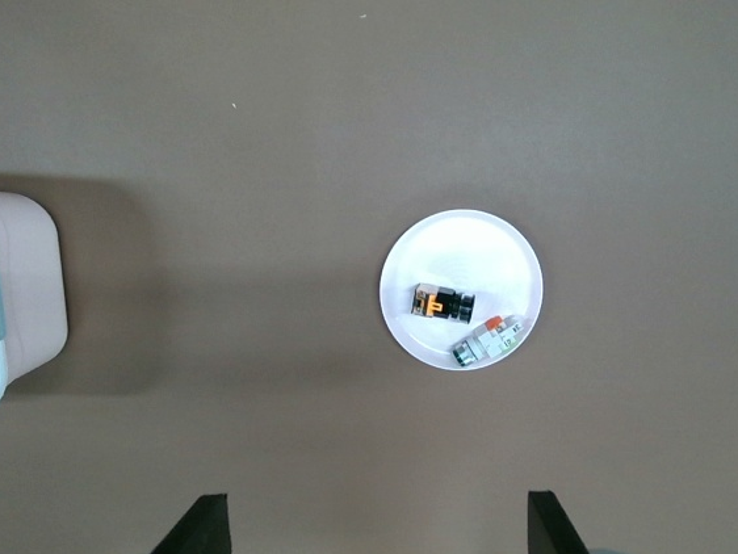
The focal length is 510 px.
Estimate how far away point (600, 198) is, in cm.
56.7
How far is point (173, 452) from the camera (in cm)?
64.0
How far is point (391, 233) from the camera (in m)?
0.58
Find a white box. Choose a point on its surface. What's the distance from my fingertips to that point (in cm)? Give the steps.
Where the fingertips would meet: at (377, 502), depth ≈ 16.4 cm
White box: at (24, 256), depth ≈ 51.2 cm
Ahead = object depth − fingertip depth = 51.2 − 16.4 = 34.8 cm
Right of the fingertips ≈ -38.3 cm
Down from the fingertips ≈ -12.1 cm
Total distance = √(ahead² + right² + down²) = √(34.8² + (-38.3)² + (-12.1)²) = 53.1 cm
